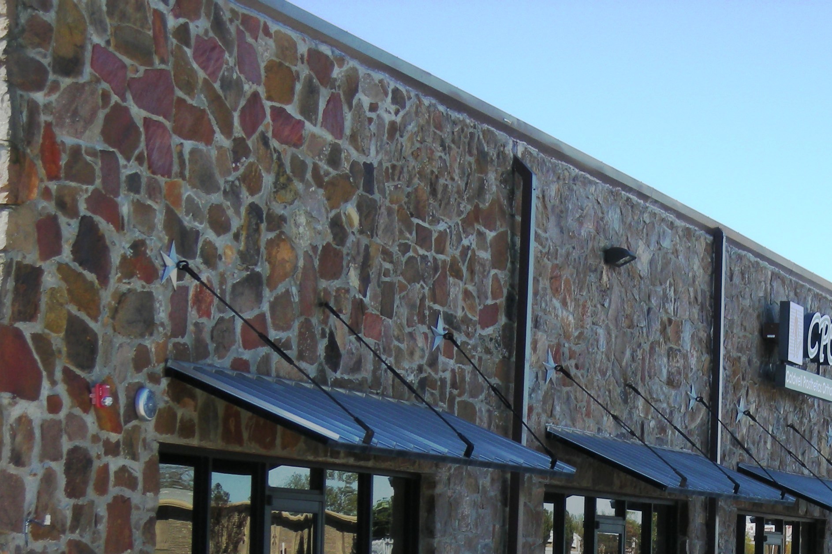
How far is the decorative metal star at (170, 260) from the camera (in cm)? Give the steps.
Edge pixels: (172, 242), (169, 282)
Physical size: about 24.8 cm
Apparent size = sqrt((172 - 169)^2 + (282 - 242)^2) = 40 px
Focal length: about 2660 px
Depth = focal length * physical size / apparent size = 2660 * 24.8 / 40 = 1649.2 cm
